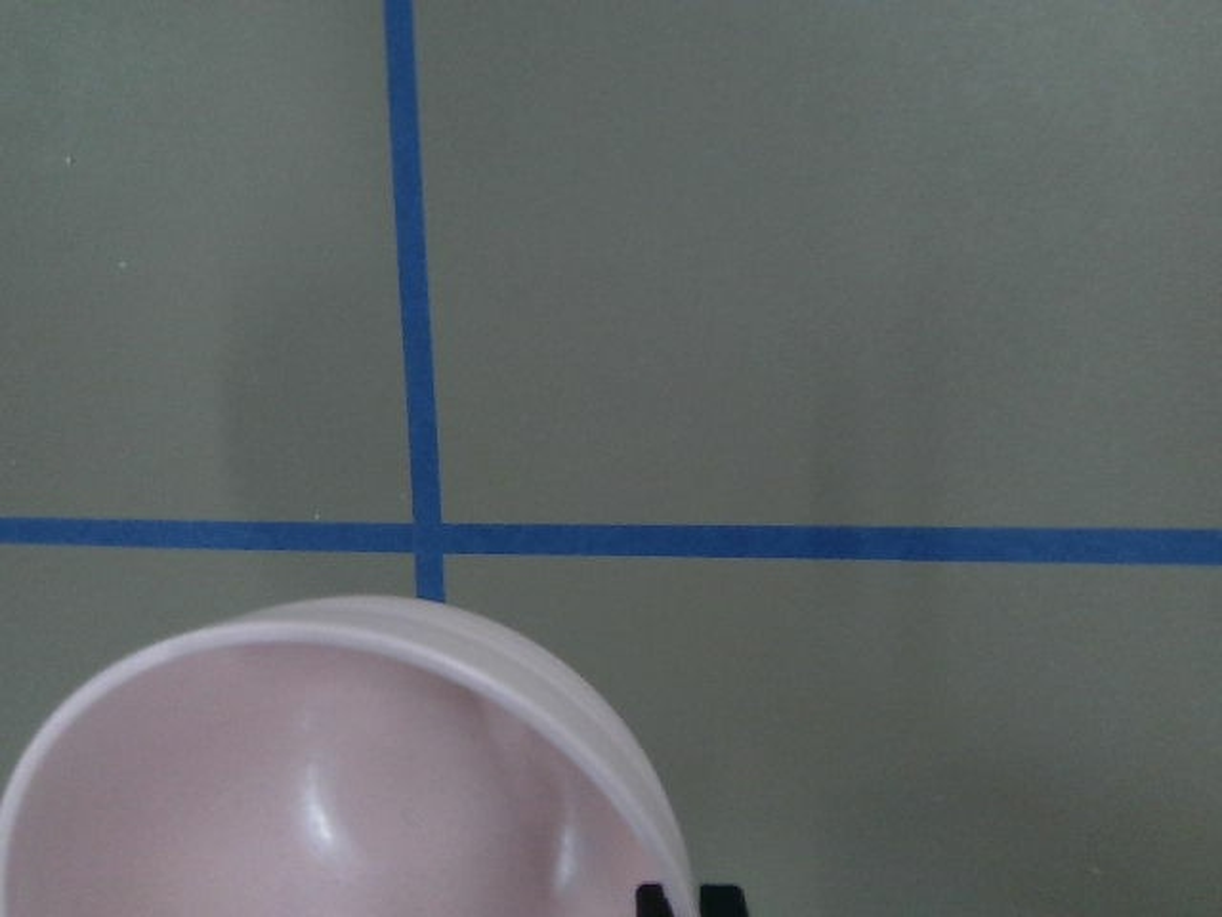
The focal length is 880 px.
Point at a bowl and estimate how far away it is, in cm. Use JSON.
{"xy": [306, 805], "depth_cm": 19.7}
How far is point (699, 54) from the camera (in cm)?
25.9
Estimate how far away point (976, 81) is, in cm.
24.4
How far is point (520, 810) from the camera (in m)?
0.20
